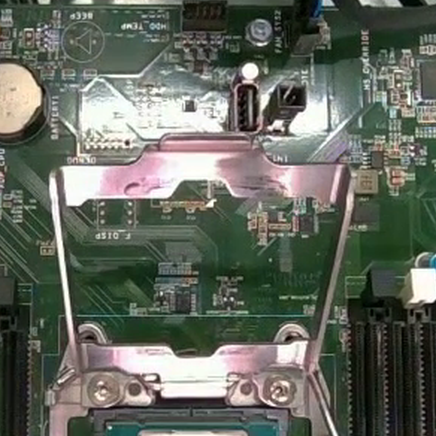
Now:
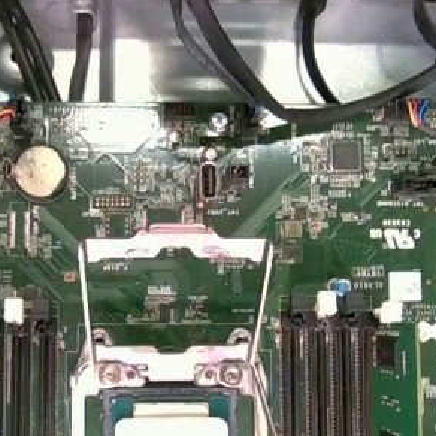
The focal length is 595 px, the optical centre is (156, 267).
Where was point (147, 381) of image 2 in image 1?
[158, 398]
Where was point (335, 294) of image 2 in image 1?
[434, 273]
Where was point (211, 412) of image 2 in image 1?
out of view
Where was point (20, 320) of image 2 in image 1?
out of view
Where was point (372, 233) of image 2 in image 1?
out of view
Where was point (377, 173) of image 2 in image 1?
out of view
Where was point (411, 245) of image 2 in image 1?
out of view
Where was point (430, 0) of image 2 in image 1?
out of view
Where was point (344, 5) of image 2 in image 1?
out of view
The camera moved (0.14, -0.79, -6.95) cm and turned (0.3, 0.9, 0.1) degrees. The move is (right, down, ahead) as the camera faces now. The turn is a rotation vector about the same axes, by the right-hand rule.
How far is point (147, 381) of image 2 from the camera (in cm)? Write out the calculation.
In image 1: (158, 398)
Lens distortion: small
With the camera's turn undone = (158, 398) rotated by (-0.3, -0.9, -0.1) degrees = (149, 401)
Shift in y = 401 - 381 = 20 px
Pixels from centre = 401 - 267 = 134 px
Depth = (focal length * move down - pixels from centre * move ahead) / shift = (595 * (-0.79) - 134 * (-6.95)) / 20 = (-470.05 - (-931.3)) / 20 = 461.25 / 20 = 23.1 cm
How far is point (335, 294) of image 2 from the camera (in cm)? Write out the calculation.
In image 1: (434, 273)
Lens distortion: small
With the camera's turn undone = (434, 273) rotated by (-0.3, -0.9, -0.1) degrees = (423, 276)
Shift in x = 423 - 335 = 88 px
Pixels from centre = 423 - 156 = 267 px
Depth = (focal length * move right - pixels from centre * move ahead) / shift = (595 * 0.14 - 267 * (-6.95)) / 88 = (83.3 - (-1855.65)) / 88 = 1938.95 / 88 = 22.0 cm
